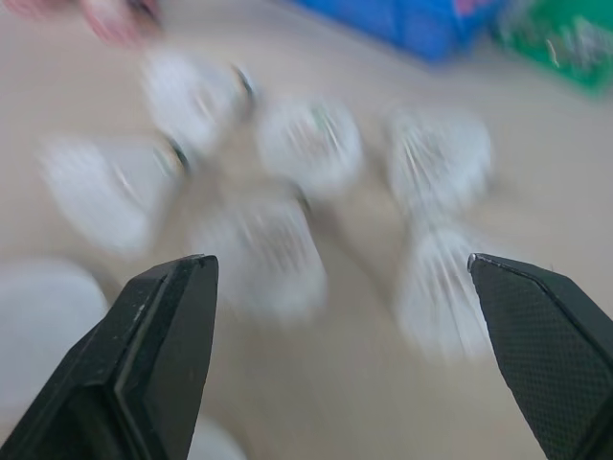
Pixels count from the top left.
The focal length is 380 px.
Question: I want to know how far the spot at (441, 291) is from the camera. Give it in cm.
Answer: 18.0 cm.

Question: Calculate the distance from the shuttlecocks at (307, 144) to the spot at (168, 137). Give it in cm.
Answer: 9.1 cm.

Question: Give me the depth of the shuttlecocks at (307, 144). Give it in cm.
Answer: 24.3 cm.

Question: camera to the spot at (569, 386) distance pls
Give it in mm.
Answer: 65 mm.

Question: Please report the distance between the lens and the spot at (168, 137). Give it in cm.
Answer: 24.5 cm.

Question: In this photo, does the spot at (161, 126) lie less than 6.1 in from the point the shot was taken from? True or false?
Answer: False.

